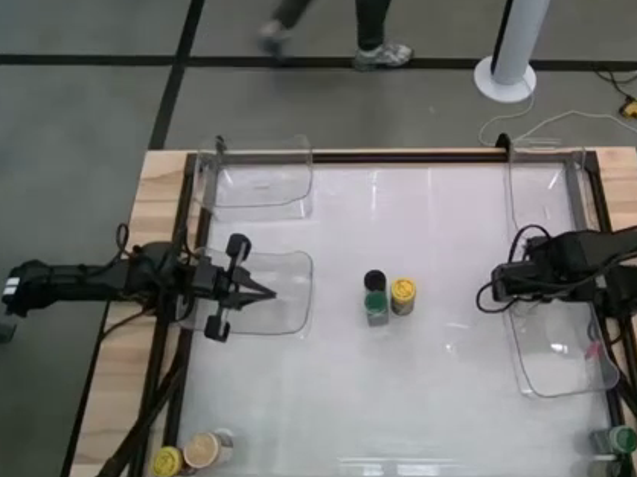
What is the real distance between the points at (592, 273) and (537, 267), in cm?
8.3
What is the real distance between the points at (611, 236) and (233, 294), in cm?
61.1
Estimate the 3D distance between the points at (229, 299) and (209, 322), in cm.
4.9
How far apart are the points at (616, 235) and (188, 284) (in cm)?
69.7
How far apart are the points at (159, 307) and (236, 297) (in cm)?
18.1
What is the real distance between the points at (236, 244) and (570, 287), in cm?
55.5
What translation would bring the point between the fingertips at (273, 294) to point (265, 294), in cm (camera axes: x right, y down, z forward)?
-1.2, -0.1, -0.6
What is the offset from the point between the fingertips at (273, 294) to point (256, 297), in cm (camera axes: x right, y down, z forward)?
-2.7, 0.4, -0.9
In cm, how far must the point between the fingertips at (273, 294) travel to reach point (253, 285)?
3.8
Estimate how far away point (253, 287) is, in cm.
85.2
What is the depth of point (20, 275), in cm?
90.2
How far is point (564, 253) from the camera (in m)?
0.712
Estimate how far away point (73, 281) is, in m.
0.853
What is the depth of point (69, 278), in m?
0.855
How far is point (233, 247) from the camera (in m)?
0.855
